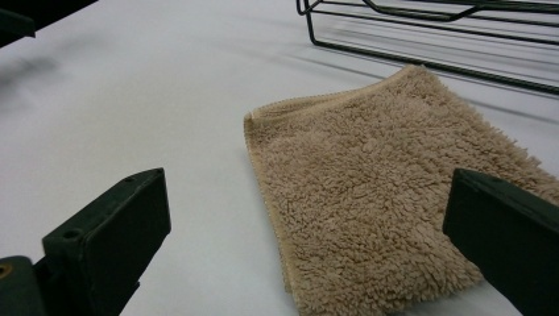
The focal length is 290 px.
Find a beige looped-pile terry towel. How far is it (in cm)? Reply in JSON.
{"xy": [357, 152], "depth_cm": 17.0}
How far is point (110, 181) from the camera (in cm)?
21.6
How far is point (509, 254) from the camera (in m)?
0.067
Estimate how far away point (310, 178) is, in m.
0.165
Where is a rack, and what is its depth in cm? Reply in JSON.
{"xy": [496, 34], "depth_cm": 22.5}
